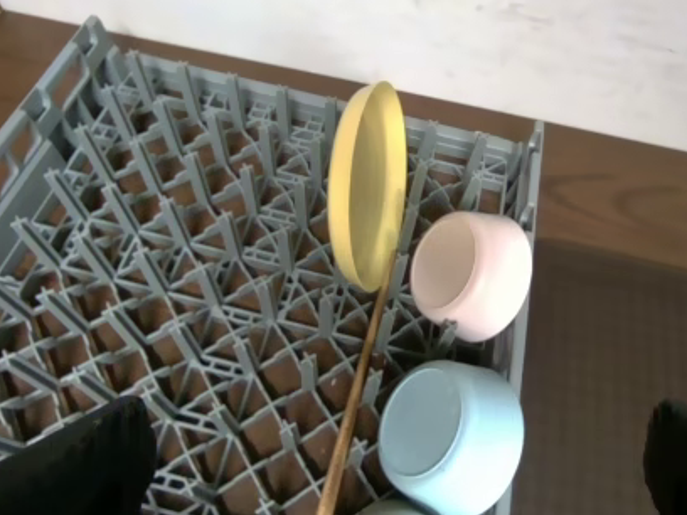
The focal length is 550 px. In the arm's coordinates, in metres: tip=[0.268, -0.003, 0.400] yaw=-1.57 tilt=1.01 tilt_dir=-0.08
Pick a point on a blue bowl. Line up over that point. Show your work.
Blue bowl: pixel (452, 440)
Going straight down, the gripper lands: below the image
Offset right in the image: about 0.081 m
Offset up in the image: about 0.058 m
Image right, in the arm's axes = (cos(yaw), sin(yaw)) = (cos(-1.57), sin(-1.57)) = (0.001, -1.000)
Image up, in the arm's axes = (-sin(yaw), cos(yaw)) = (1.000, 0.001)
Move = offset right * image right + offset up * image up = 0.081 * (0.001, -1.000) + 0.058 * (1.000, 0.001) = (0.058, -0.081) m
New position = tip + move = (0.268, -0.003) + (0.058, -0.081) = (0.326, -0.084) m
Length of the move = sqrt(0.058^2 + (-0.081)^2) = 0.100 m
Lined up to begin with (within 0.02 m)? 0.100 >= 0.02, so no
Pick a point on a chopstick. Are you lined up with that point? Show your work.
Chopstick: pixel (347, 428)
Going straight down, the gripper lands: below the image
Offset right in the image: about 0.013 m
Offset up in the image: about 0.082 m
Image right, in the arm's axes = (cos(yaw), sin(yaw)) = (cos(-1.57), sin(-1.57)) = (0.001, -1.000)
Image up, in the arm's axes = (-sin(yaw), cos(yaw)) = (1.000, 0.001)
Move = offset right * image right + offset up * image up = 0.013 * (0.001, -1.000) + 0.082 * (1.000, 0.001) = (0.082, -0.013) m
New position = tip + move = (0.268, -0.003) + (0.082, -0.013) = (0.350, -0.016) m
Length of the move = sqrt(0.082^2 + (-0.013)^2) = 0.083 m
Lined up (within 0.02 m)? 0.083 >= 0.02, so no
